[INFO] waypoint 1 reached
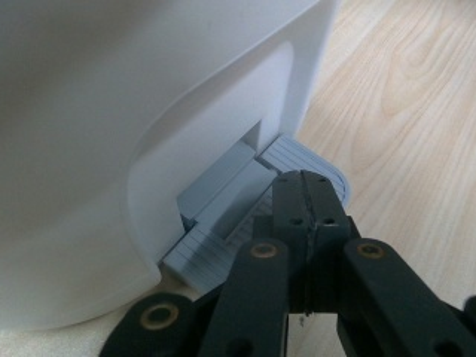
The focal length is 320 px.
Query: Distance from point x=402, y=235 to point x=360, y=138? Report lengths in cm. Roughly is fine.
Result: ~5 cm
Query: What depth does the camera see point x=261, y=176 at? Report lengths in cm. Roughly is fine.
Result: ~11 cm
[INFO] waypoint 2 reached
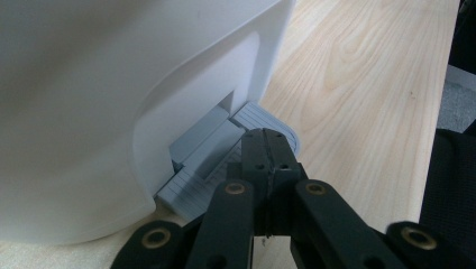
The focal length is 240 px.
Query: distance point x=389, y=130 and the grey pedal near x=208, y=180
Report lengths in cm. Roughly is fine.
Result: ~12 cm
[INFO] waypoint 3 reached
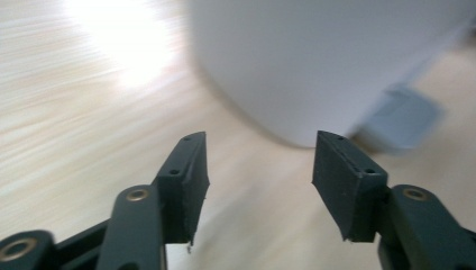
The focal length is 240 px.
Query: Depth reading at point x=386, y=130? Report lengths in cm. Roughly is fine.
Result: ~18 cm
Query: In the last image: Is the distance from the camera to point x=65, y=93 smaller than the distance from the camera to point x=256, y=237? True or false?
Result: false
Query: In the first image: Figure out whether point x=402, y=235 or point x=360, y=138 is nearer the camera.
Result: point x=402, y=235
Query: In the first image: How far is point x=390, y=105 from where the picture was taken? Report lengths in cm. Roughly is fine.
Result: ~17 cm
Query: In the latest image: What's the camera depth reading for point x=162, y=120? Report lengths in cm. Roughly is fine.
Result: ~18 cm
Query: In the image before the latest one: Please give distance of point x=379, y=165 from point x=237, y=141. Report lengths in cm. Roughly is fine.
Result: ~9 cm
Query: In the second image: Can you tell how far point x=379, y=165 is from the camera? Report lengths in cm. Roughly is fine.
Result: ~14 cm
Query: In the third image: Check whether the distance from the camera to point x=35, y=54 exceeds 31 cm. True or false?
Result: false
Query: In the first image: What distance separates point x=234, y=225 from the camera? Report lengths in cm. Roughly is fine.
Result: ~10 cm
